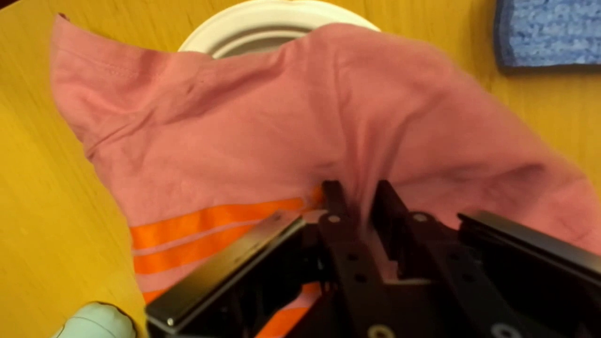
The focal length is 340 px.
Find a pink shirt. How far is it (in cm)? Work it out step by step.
Position in the image: (243, 141)
Edges: (89, 159), (515, 115)
Size in the image = √((515 - 89)² + (159 - 115)²) = 428 px
Physical size ≈ 22.5 cm
Depth = focal length × physical size / size in the image = 340 × 22.5 / 428 = 17.9 cm
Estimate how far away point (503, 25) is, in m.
0.146
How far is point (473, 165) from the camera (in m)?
0.159
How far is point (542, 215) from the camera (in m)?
0.158
